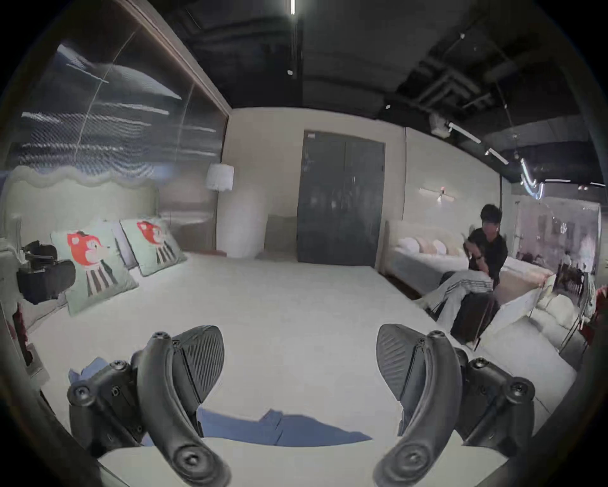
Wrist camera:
> Please tell me the depth of pixel [326, 177] as seen from the camera. Answer in m. Return JSON.
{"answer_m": 2.80}
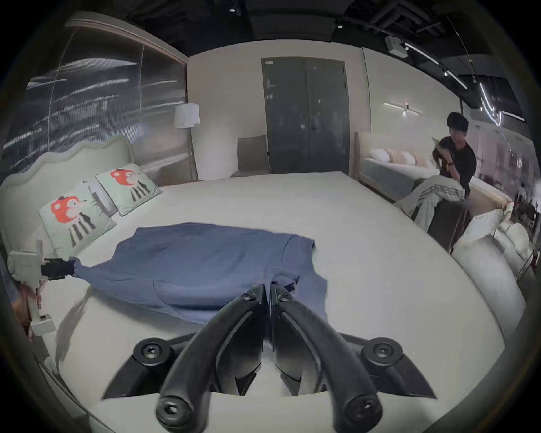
> Please tell me the depth of pixel [192, 187] as seen from the camera. Answer in m. Return JSON.
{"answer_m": 1.09}
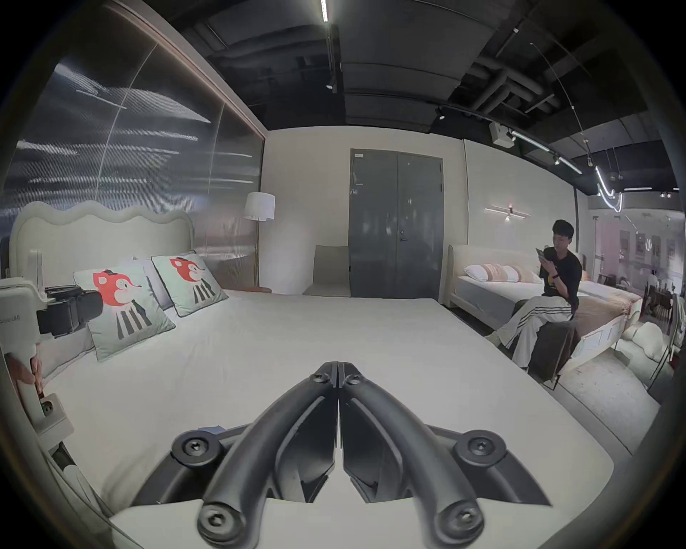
> Please tell me the depth of pixel [501, 314] as seen from the camera. Answer in m. Return JSON.
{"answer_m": 1.59}
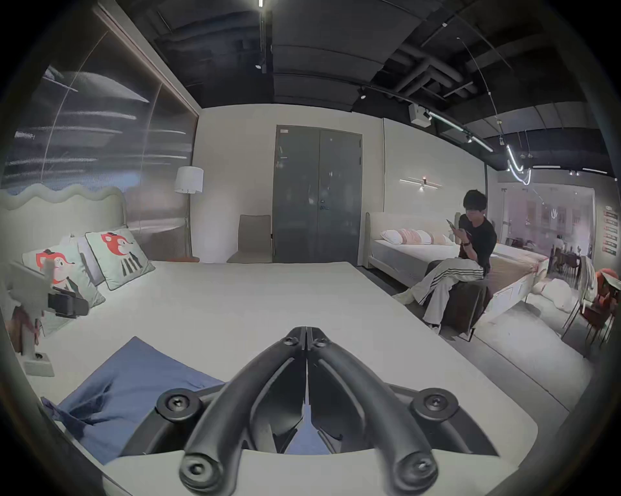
> Please tell me the depth of pixel [427, 159] as seen from the camera. Answer in m. Return JSON.
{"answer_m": 2.96}
